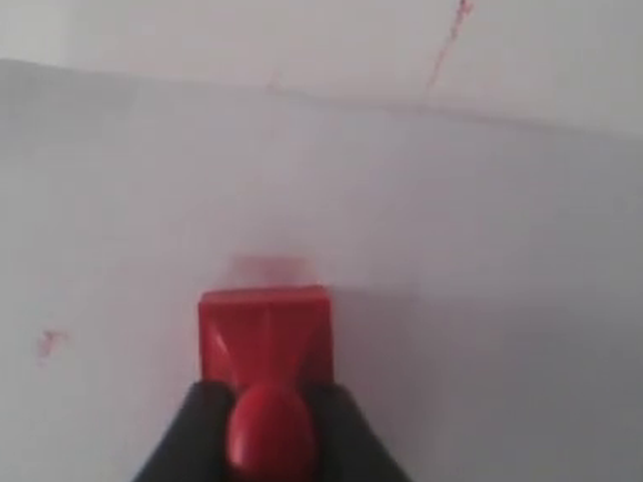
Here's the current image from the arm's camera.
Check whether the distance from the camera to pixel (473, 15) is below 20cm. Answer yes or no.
yes
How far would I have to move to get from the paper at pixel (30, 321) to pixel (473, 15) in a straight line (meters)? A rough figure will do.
That's roughly 0.11m.
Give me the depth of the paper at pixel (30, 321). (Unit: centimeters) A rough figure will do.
17cm.
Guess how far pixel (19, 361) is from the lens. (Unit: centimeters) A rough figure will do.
Maybe 17cm.
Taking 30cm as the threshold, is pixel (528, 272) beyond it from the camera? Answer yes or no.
no
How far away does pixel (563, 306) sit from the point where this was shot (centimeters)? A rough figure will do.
Estimated at 15cm.
